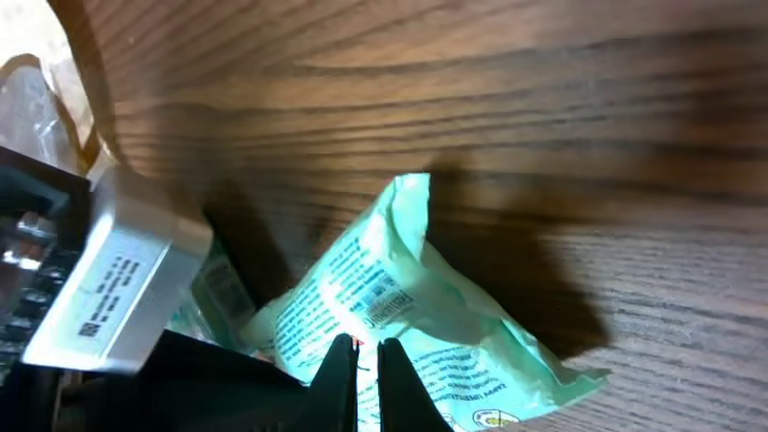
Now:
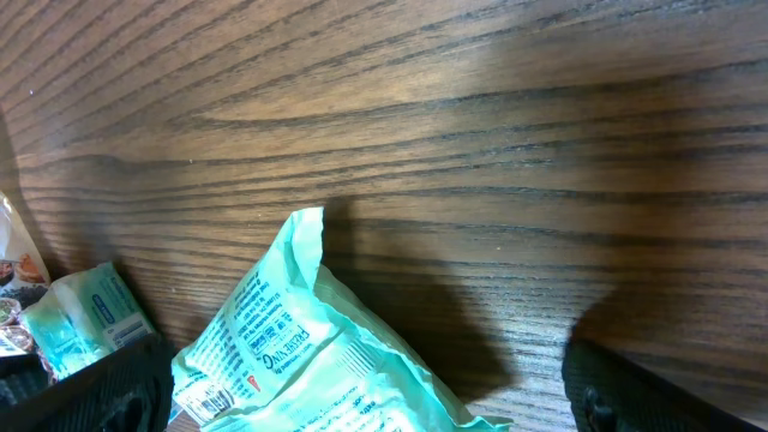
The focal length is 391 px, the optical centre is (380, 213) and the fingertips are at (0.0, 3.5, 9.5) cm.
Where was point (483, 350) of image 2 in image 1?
[581, 308]
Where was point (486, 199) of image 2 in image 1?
[605, 153]
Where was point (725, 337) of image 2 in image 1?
out of view
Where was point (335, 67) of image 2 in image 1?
[452, 11]
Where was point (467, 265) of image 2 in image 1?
[575, 221]
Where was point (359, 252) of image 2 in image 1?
[459, 204]
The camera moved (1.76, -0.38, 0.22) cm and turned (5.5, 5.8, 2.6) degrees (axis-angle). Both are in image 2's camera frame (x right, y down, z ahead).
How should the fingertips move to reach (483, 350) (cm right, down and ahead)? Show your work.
Same point in image 1: (581, 308)
Lens distortion: small
Corrected for the turn = (581, 308) rotated by (-5.5, -5.8, -2.6) degrees = (543, 335)
Disparity in x = 543 - 483 = 60 px
Pixels from centre = 543 - 380 = 163 px
Depth = (focal length · move right - pixels from centre · move ahead) / disparity = (391 · 1.76 - 163 · 0.22) / 60 = (688.16 - 35.86) / 60 = 652.3 / 60 = 10.9 cm
Right of the camera = (x - centre x) · depth / focal length = (483 - 380) · 10.9 / 391 = 2.9 cm
Down from the camera = (y - centre y) · depth / focal length = (350 - 213) · 10.9 / 391 = 3.8 cm
Offset = (right, down, depth) - fingertips = (2.9, 3.8, 10.9) - (0.0, 3.5, 9.5) = (2.9, 0.3, 1.4) cm
Between the fingers? maybe
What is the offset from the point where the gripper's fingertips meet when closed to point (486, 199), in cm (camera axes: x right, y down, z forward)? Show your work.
Same point in image 1: (605, 153)
Lens distortion: small
Corrected for the turn = (605, 153) rotated by (-5.5, -5.8, -2.6) degrees = (551, 184)
Disparity in x = 551 - 486 = 65 px
Pixels from centre = 551 - 380 = 171 px
Depth = (focal length · move right - pixels from centre · move ahead) / disparity = (391 · 1.76 - 171 · 0.22) / 65 = (688.16 - 37.62) / 65 = 650.54 / 65 = 10.0 cm
Right of the camera = (x - centre x) · depth / focal length = (486 - 380) · 10.0 / 391 = 2.7 cm
Down from the camera = (y - centre y) · depth / focal length = (199 - 213) · 10.0 / 391 = -0.4 cm
Offset = (right, down, depth) - fingertips = (2.7, -0.4, 10.0) - (0.0, 3.5, 9.5) = (2.7, -3.9, 0.5) cm
Between the fingers? no
